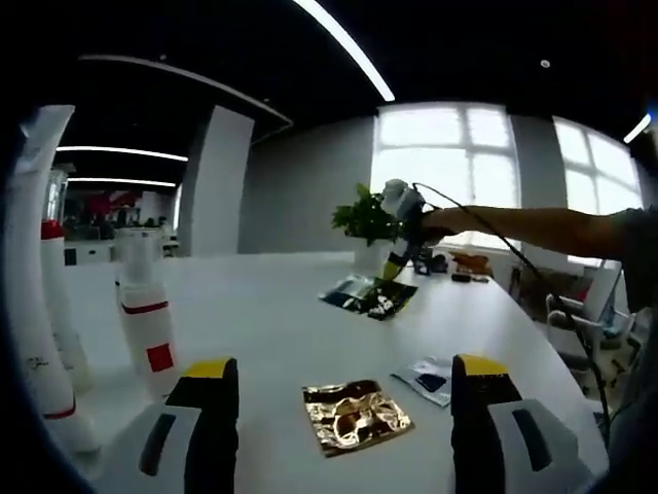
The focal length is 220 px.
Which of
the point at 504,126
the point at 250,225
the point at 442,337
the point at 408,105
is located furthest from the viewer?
the point at 250,225

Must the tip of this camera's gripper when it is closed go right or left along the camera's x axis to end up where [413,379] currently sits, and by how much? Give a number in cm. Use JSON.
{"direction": "right", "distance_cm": 6.8}

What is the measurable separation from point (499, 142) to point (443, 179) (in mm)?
859

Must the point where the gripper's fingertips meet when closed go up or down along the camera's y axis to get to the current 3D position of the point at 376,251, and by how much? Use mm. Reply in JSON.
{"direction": "up", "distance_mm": 87}

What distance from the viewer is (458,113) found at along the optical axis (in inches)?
72.78

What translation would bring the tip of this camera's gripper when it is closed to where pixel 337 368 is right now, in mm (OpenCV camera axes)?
(1, 50, 61)

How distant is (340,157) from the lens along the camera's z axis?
2606 millimetres

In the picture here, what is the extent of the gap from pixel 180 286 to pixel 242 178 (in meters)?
2.69

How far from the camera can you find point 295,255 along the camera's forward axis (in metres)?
1.20

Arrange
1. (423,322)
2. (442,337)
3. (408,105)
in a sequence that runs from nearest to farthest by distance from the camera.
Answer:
1. (442,337)
2. (423,322)
3. (408,105)

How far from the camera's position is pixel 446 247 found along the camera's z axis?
6.823 ft

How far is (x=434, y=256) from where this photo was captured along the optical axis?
0.87 metres

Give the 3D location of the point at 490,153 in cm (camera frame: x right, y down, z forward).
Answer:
(163.2, -115.1, 173.0)

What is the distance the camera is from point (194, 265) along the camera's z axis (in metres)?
0.64

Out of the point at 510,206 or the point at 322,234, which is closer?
the point at 510,206

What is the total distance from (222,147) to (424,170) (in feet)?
8.11

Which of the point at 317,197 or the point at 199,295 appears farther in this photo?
the point at 317,197

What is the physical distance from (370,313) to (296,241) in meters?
2.74

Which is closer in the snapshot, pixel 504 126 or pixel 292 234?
pixel 504 126

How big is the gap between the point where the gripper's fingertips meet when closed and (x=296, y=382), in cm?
7.0

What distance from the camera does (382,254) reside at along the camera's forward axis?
898 mm

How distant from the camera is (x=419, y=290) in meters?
0.54

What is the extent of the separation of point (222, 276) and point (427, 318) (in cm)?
49.7

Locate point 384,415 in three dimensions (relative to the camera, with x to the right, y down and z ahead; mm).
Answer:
(31, 110, 125)

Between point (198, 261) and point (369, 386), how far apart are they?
0.79 m

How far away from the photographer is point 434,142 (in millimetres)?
2046

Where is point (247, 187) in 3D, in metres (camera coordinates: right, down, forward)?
(-1.670, -1.310, 3.538)
